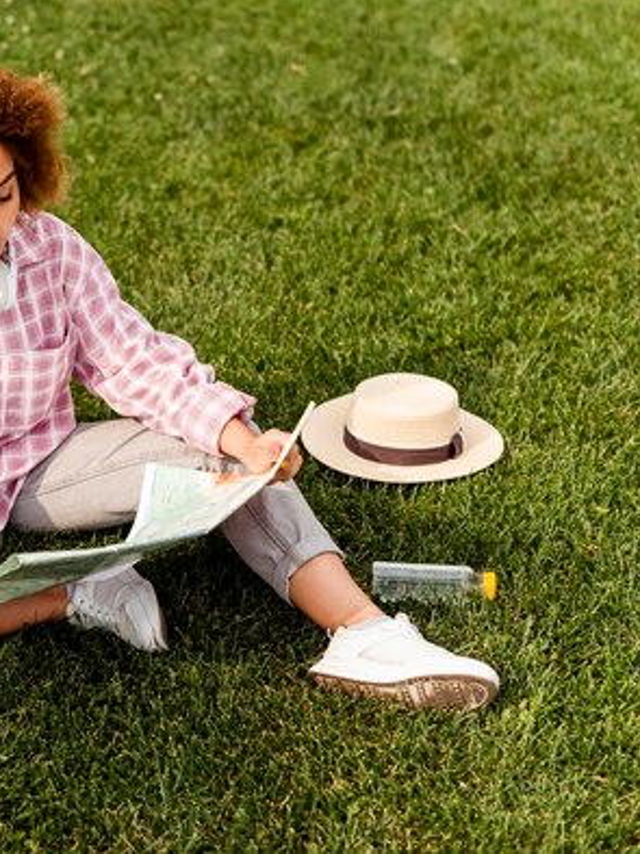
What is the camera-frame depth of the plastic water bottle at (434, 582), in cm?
410.9
